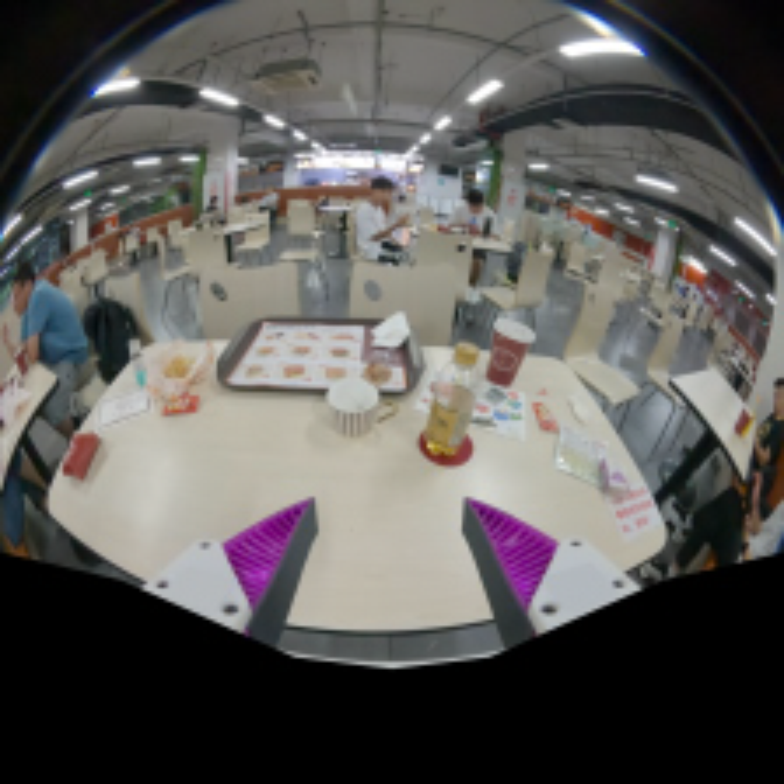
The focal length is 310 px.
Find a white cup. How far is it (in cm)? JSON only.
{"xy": [355, 404], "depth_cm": 45.7}
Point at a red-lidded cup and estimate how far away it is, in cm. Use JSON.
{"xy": [512, 341], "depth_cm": 55.4}
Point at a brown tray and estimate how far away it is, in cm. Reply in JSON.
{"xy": [411, 355], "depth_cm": 63.8}
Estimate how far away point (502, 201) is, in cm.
546.8
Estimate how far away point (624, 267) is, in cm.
283.4
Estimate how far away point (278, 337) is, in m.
0.694
